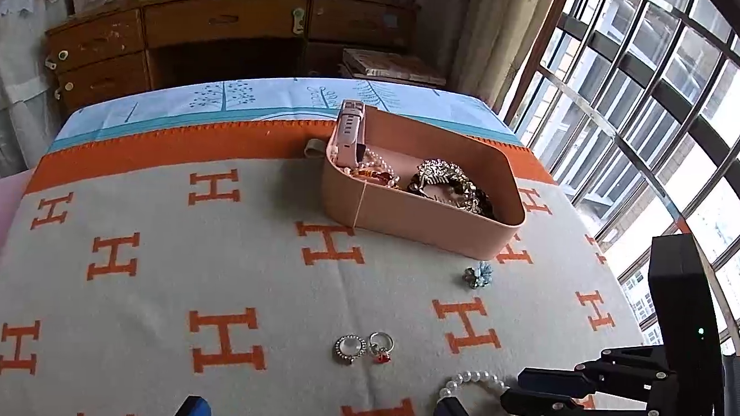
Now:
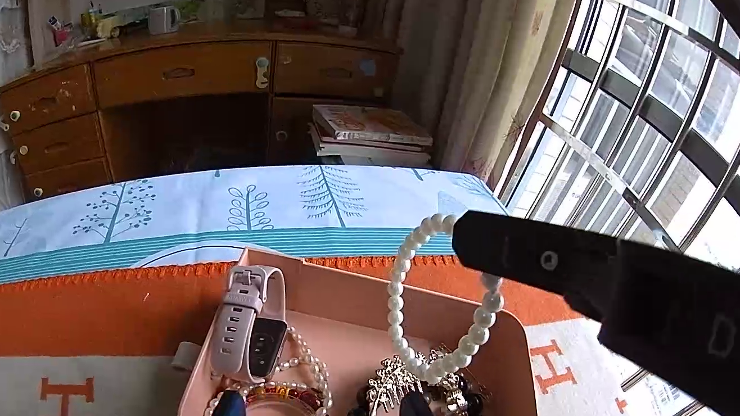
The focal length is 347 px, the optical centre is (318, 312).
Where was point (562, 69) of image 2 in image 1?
[558, 30]
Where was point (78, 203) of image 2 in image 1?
[186, 92]
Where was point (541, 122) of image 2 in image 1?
[539, 72]
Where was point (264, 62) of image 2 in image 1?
[300, 12]
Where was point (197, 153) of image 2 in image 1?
hidden
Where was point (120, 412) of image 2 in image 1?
[260, 184]
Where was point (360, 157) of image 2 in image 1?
hidden
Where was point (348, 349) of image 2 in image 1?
[402, 164]
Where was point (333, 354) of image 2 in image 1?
[393, 164]
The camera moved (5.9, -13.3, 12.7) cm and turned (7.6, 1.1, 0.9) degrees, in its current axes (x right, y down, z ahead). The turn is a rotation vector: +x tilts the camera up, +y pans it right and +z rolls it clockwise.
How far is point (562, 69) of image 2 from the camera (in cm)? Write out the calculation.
In image 1: (558, 30)
Lens distortion: too large to triangulate
Estimated depth ≈ 49.5 cm
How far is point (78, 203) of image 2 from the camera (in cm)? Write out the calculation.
In image 1: (186, 92)
Lens distortion: too large to triangulate
Estimated depth ≈ 28.5 cm
